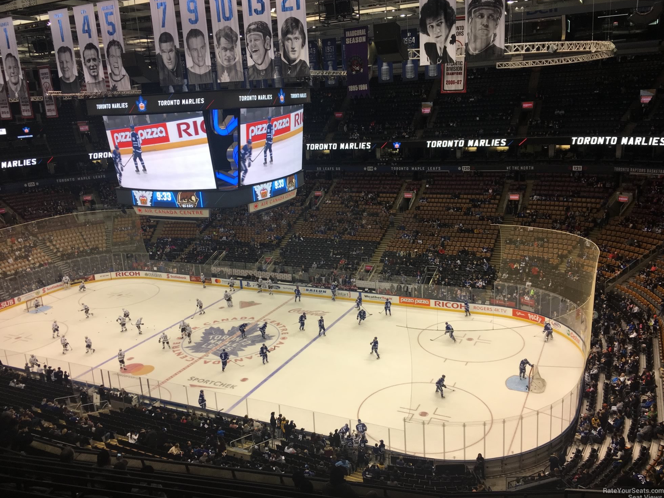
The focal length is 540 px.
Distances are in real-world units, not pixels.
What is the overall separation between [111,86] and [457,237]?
21.5 m

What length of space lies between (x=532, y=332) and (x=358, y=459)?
46.1ft

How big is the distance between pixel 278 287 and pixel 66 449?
86.8 ft

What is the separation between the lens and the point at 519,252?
25.4 metres

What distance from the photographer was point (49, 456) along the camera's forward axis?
10373 millimetres

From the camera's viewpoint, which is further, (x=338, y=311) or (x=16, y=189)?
(x=16, y=189)

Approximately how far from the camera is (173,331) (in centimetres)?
2902

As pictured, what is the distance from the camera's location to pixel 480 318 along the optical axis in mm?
28502

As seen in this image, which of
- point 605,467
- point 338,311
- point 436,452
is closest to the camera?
point 605,467

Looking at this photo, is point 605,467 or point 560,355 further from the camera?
point 560,355

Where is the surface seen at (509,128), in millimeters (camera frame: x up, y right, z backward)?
(7915, 11653, -35647)

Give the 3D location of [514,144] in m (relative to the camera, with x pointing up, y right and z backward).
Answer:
(6.61, 11.56, -34.31)

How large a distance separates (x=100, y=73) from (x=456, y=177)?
2537 centimetres

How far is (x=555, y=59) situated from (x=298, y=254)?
20.4 metres

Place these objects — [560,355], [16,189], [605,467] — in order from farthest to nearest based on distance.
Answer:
1. [16,189]
2. [560,355]
3. [605,467]

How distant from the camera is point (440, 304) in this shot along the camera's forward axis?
99.0 ft

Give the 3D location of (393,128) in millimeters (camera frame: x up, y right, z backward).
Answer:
(9041, 4654, -40815)

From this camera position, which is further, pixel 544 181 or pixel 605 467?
pixel 544 181

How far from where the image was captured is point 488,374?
73.2 ft

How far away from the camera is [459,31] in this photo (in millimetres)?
18945

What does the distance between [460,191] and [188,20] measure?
76.2 ft

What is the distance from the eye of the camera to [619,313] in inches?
905

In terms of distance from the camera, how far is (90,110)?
2495 cm
